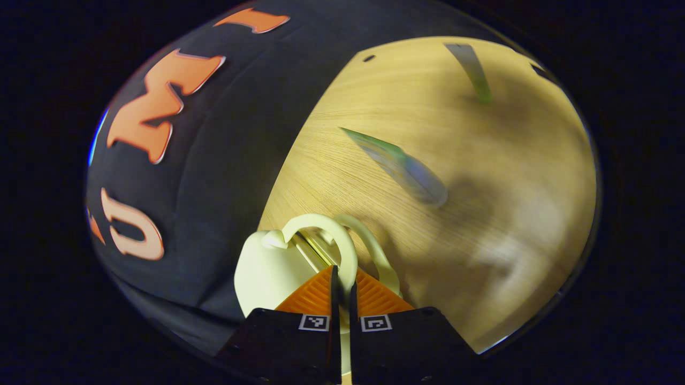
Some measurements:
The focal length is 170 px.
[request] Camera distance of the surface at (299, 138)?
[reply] Approximately 53 cm.
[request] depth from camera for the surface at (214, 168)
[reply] That's 45 cm.
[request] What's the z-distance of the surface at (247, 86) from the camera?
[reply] 32 cm or so.
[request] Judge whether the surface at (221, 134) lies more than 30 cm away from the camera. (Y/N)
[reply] Y.
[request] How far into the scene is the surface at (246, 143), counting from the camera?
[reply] The surface at (246, 143) sits about 47 cm away.
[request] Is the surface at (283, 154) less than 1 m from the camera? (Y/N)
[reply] Y.
